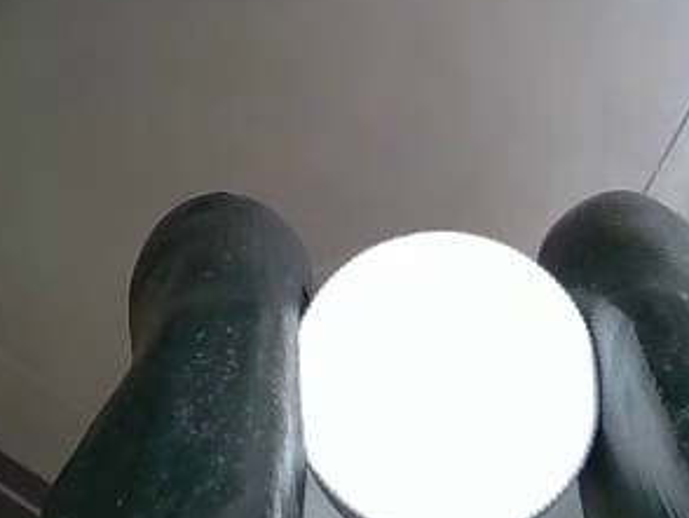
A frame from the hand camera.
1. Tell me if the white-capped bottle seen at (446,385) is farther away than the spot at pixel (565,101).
nope
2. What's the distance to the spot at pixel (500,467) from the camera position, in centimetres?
roughly 7.9 centimetres
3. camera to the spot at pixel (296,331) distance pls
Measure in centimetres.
roughly 7.8 centimetres
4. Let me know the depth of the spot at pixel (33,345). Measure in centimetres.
roughly 83.9 centimetres
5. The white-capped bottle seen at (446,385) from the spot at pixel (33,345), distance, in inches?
roughly 31.9 inches
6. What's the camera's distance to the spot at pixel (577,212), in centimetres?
roughly 10.0 centimetres
